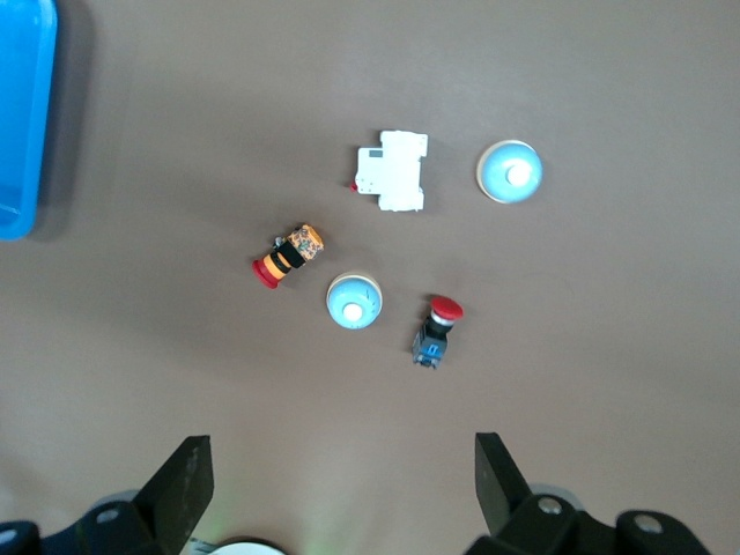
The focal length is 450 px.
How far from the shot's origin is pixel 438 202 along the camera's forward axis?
485 millimetres

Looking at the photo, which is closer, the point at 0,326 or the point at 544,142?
the point at 544,142

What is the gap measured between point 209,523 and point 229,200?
48.0 centimetres

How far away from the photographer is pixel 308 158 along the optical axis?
47.1 centimetres

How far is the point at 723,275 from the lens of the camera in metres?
0.507

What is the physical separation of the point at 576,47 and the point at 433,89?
0.143 metres

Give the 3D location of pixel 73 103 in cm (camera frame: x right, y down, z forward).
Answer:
(-30.6, -18.0, 45.3)

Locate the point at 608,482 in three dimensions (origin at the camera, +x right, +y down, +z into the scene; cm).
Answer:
(32.7, 28.1, 61.3)

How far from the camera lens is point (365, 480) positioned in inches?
24.35

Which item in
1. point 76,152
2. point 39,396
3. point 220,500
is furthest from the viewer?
point 220,500

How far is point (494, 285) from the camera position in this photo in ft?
1.694

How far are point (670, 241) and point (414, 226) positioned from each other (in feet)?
0.938

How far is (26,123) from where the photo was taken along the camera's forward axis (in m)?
0.458

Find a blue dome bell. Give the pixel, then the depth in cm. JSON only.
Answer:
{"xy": [355, 301], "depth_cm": 48.4}

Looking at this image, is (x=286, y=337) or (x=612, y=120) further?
(x=286, y=337)

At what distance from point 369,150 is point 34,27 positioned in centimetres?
34.3

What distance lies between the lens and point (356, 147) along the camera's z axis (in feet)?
1.528

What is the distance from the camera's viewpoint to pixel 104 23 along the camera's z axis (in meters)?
0.428
